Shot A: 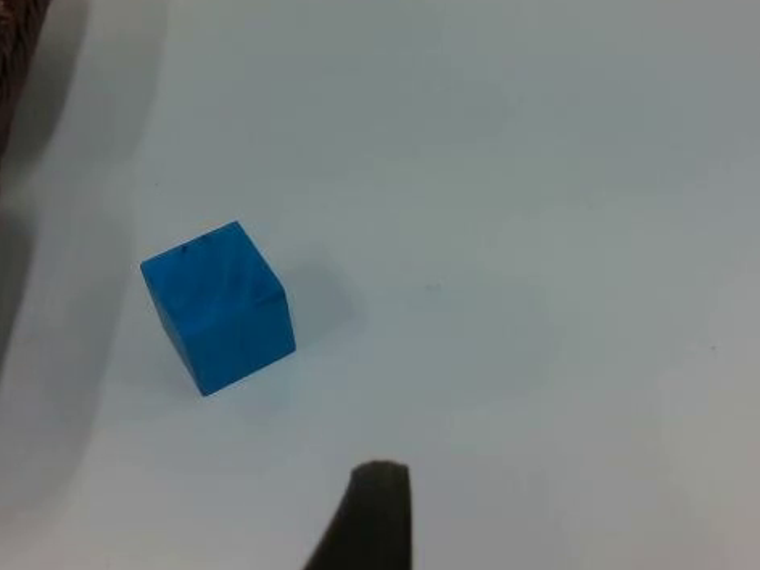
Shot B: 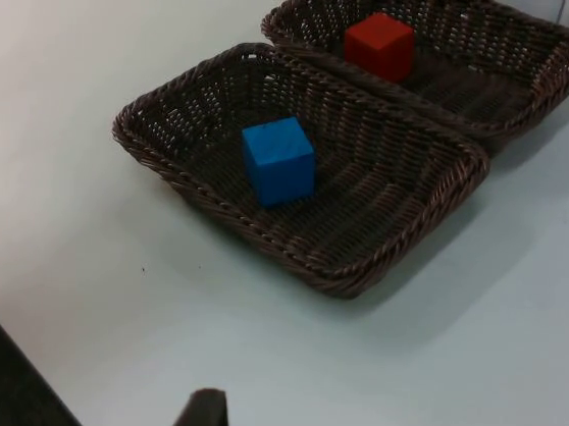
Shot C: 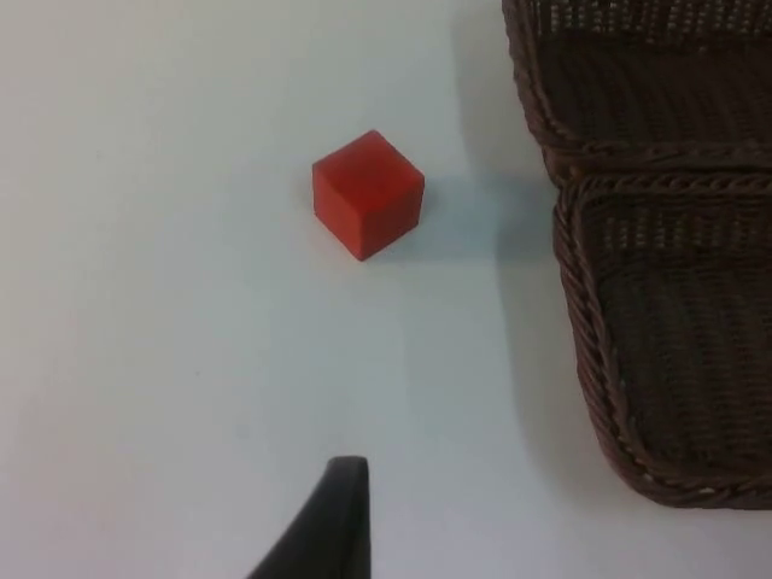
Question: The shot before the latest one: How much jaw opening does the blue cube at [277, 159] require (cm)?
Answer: 6.1 cm

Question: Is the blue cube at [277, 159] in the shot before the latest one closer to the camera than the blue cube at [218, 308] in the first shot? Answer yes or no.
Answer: no

